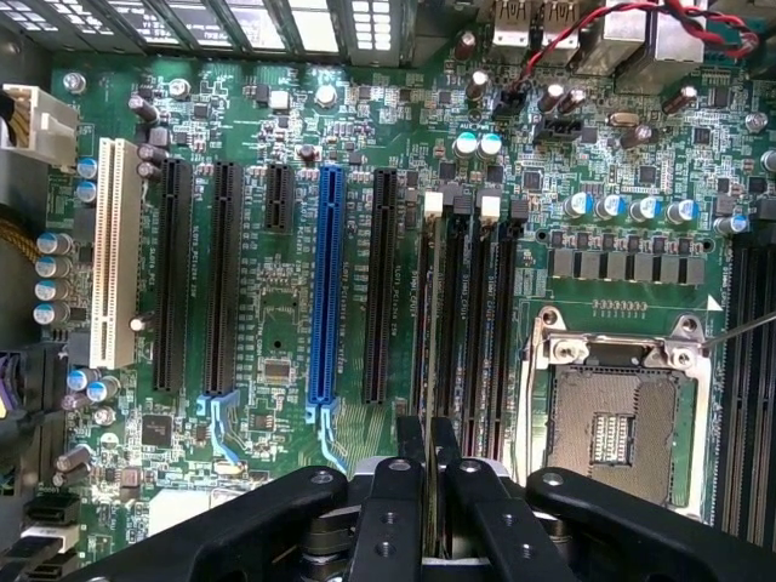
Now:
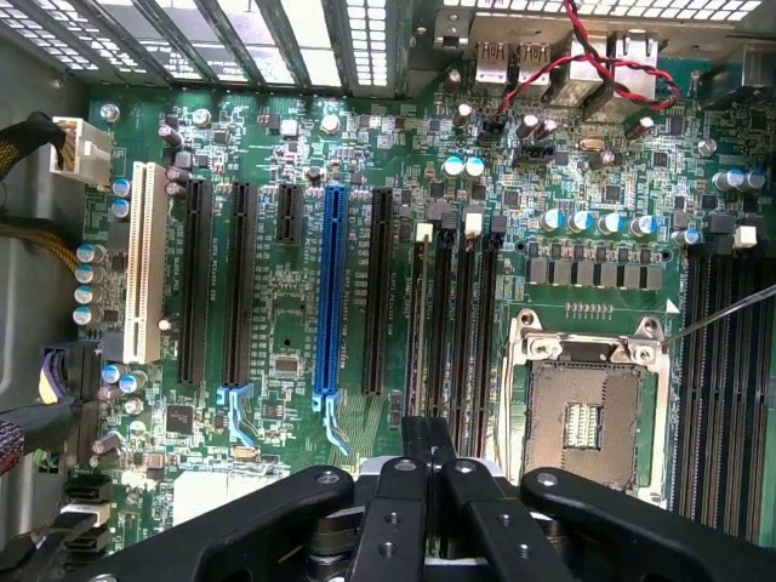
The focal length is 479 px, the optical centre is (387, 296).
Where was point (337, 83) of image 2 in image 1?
[334, 48]
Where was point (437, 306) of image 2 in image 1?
[447, 303]
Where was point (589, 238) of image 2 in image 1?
[620, 226]
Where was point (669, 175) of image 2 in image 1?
[712, 154]
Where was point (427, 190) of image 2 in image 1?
[436, 172]
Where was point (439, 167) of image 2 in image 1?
[450, 146]
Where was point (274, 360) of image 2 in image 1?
[263, 364]
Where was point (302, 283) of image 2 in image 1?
[294, 277]
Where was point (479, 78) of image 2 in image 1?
[497, 40]
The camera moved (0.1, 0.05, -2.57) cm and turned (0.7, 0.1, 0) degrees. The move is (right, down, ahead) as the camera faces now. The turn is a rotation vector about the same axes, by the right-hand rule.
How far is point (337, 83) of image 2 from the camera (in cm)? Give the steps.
Same point in image 1: (334, 48)
Lens distortion: small
Without the rotation = (334, 48) rotated by (-0.7, -0.1, 0) degrees = (333, 55)
Shift in y = 55 − 83 = -28 px
Pixels from centre = 55 − 296 = -241 px
Depth = (focal length × move down − pixels from centre × move ahead) / shift = (479 × 0.05 − (-241) × (-2.57)) / (-28) = (23.95 − 619.37) / (-28) = -595.42 / (-28) = 21.3 cm
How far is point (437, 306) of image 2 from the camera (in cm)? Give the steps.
Same point in image 1: (447, 303)
Lens distortion: small
Without the rotation = (447, 303) rotated by (-0.7, -0.1, 0) degrees = (446, 309)
Shift in x = 446 − 437 = 9 px, too small to triangulate
Depth by eye ≈ 21.2 cm
